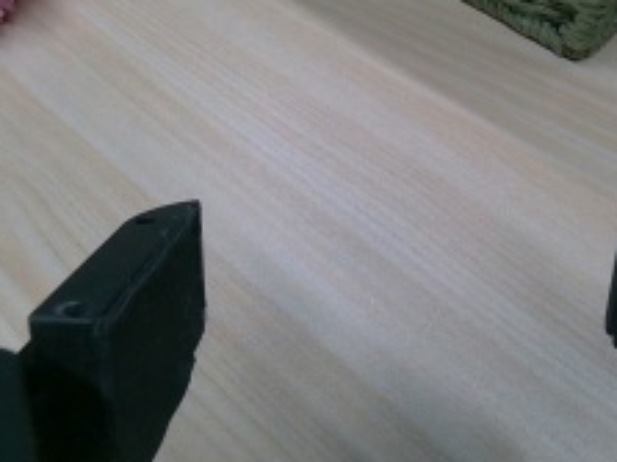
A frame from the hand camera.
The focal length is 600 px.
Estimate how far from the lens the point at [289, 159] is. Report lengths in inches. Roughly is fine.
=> around 7 in
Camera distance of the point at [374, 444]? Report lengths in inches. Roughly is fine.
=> around 5 in
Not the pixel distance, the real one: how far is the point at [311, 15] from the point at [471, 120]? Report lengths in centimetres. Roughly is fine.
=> around 7 cm
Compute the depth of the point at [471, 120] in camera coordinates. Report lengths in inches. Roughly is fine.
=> around 7 in
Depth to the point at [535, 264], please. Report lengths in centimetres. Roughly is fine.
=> around 15 cm
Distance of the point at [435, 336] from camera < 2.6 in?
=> no
